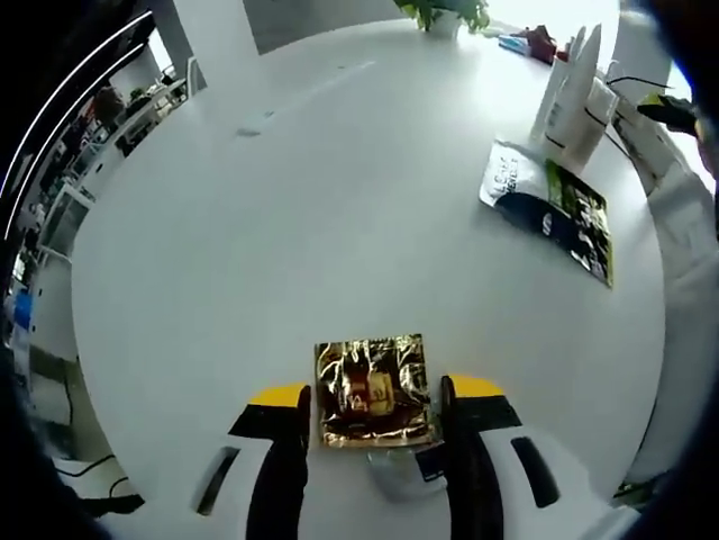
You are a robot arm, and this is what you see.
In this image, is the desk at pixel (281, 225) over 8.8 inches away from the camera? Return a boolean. False
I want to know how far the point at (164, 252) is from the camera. 0.178 meters
